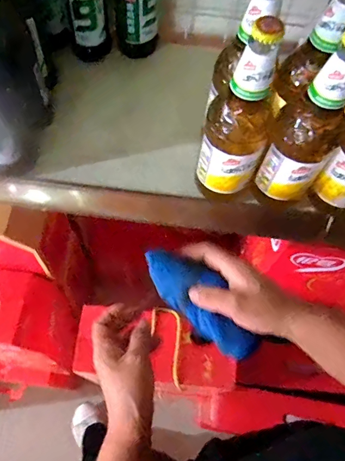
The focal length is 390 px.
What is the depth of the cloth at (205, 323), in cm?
42.5
